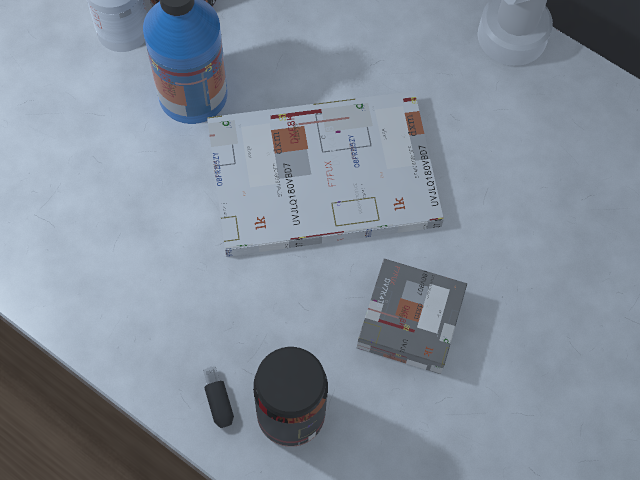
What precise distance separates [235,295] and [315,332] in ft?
0.269

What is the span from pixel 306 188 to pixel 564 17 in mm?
537

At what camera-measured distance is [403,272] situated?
959mm

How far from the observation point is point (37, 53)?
1.077 m

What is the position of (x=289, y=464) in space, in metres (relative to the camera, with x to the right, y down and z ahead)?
(-0.026, 0.195, 0.918)

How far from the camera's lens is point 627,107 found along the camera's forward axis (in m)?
1.067

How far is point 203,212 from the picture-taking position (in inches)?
39.79

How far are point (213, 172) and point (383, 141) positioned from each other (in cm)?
16.8

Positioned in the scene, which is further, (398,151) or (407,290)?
(398,151)

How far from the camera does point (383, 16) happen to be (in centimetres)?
110.4

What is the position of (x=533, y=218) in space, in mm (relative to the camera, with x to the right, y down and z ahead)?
(205, -21, 1016)

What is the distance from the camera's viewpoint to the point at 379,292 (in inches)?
37.43

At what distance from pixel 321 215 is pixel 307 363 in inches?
7.78

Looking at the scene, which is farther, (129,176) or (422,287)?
(129,176)

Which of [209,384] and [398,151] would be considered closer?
[209,384]

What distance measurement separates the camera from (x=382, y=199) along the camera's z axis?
1.001 metres

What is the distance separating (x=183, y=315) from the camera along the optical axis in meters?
0.969
